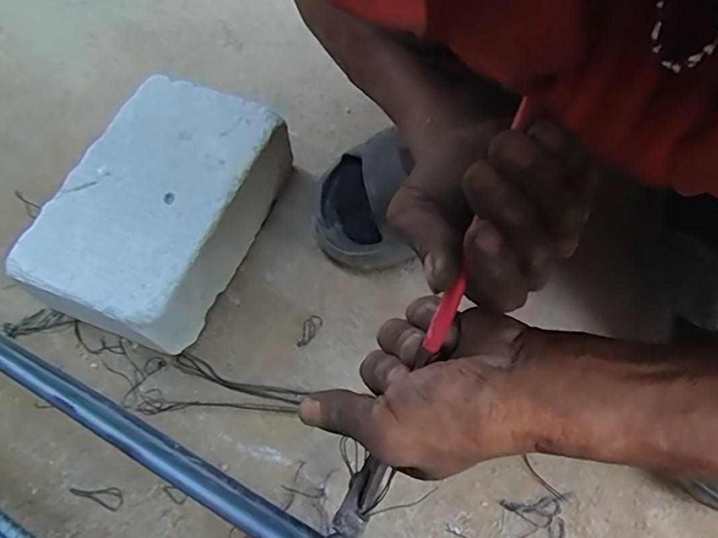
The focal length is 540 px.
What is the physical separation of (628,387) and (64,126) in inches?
21.53

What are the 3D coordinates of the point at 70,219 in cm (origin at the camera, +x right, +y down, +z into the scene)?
(-20.4, -3.5, 39.2)

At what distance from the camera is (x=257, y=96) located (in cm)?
54.8

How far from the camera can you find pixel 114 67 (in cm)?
57.8

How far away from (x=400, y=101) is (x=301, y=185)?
0.668ft

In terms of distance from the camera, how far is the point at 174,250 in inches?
14.99

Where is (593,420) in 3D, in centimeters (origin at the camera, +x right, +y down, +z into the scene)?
(8.4, 5.4, 19.2)

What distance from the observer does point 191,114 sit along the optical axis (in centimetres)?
43.6

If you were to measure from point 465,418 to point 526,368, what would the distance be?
30mm

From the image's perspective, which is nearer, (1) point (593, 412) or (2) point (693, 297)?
(1) point (593, 412)

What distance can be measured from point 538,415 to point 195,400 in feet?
0.93

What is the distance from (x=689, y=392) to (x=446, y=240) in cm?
10.2

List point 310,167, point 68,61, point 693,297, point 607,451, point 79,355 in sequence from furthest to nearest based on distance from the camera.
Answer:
point 68,61, point 310,167, point 79,355, point 693,297, point 607,451

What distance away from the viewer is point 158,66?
57.0cm

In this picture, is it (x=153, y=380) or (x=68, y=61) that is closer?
(x=153, y=380)

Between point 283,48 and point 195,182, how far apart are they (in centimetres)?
23.7

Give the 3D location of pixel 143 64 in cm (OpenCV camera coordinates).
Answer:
(-22.4, -21.4, 57.6)

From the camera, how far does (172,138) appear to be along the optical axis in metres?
0.42

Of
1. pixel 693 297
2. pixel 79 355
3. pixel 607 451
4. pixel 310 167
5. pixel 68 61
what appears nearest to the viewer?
pixel 607 451

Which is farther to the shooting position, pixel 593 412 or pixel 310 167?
pixel 310 167

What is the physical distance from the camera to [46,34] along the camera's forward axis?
591 millimetres

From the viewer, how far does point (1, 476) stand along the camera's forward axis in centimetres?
38.4

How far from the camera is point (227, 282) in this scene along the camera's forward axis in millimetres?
444
